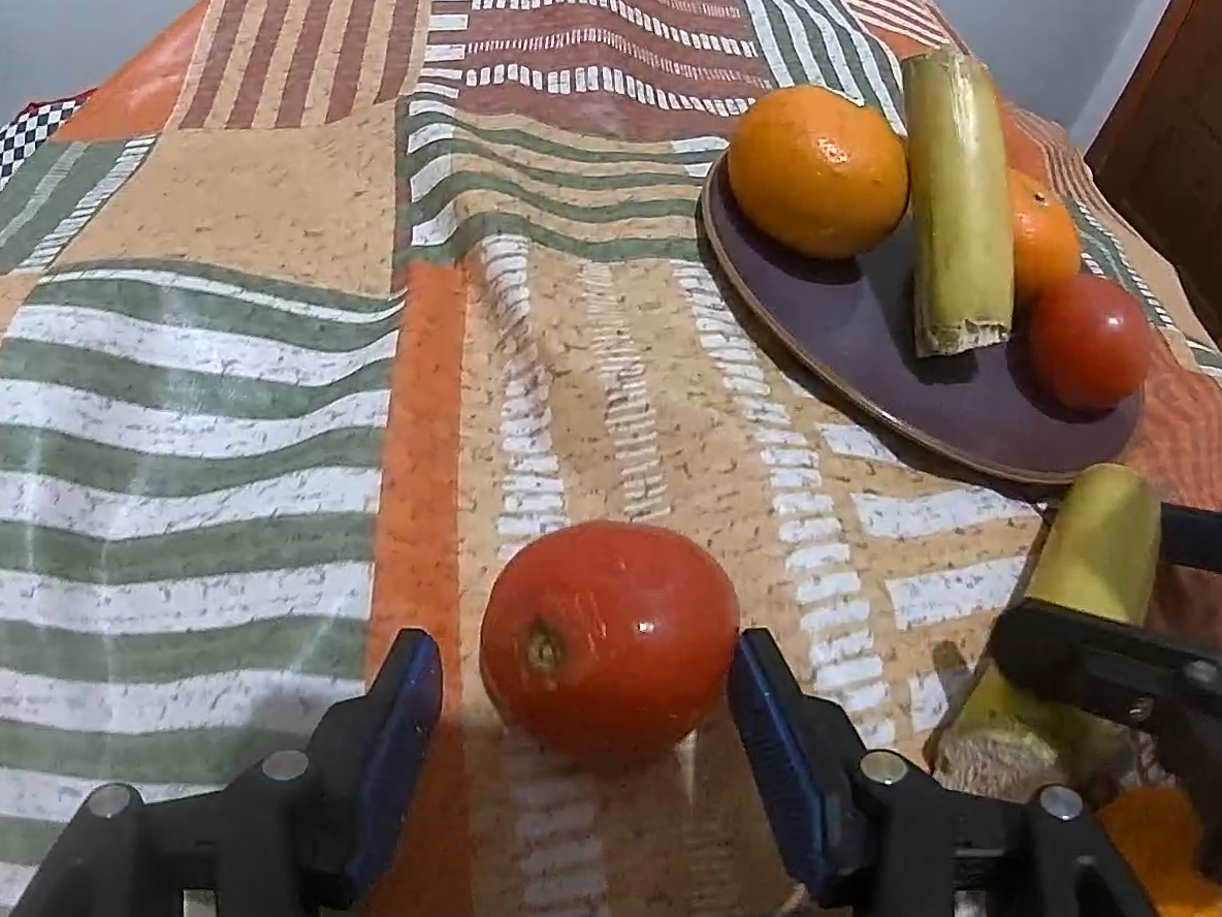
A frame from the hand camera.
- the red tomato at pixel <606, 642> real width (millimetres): 43
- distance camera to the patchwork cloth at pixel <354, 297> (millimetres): 180
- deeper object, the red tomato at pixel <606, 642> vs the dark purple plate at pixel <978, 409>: dark purple plate
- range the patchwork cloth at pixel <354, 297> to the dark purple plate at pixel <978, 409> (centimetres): 20.4
